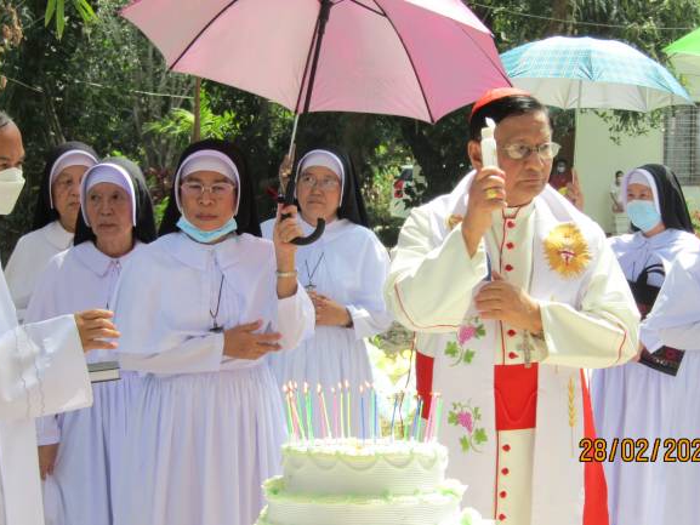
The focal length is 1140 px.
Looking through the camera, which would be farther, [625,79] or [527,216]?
[625,79]

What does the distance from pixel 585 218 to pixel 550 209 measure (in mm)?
156

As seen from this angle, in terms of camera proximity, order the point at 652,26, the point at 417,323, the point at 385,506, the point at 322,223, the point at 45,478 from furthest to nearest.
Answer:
the point at 652,26 > the point at 45,478 > the point at 322,223 > the point at 417,323 > the point at 385,506

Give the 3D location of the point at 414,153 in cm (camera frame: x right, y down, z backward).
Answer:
(108, -184, -1919)

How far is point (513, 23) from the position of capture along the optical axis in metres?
18.6

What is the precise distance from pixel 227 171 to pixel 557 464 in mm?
2105

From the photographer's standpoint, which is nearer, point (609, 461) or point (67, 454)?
point (67, 454)

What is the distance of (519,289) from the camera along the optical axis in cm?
389

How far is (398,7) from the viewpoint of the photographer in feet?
16.3

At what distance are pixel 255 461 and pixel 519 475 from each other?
1488 millimetres

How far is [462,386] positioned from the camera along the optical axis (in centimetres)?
408

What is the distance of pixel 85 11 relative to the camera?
579 cm

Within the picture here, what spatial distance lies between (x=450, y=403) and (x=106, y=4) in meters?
17.9

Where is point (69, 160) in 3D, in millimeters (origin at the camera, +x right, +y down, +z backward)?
(-1539, -560, -6336)

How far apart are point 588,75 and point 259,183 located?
11539 mm

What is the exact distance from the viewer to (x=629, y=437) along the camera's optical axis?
7.37 meters

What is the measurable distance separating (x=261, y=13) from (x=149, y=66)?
2125 cm

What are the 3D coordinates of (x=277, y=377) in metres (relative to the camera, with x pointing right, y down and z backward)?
(-0.40, 0.64, -6.36)

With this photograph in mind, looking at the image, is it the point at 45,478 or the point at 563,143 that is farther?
the point at 563,143

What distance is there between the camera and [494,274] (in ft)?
13.5

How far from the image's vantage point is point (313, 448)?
3135mm

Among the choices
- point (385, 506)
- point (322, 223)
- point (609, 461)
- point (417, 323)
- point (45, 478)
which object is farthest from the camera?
point (609, 461)

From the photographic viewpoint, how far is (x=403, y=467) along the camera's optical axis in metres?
3.05
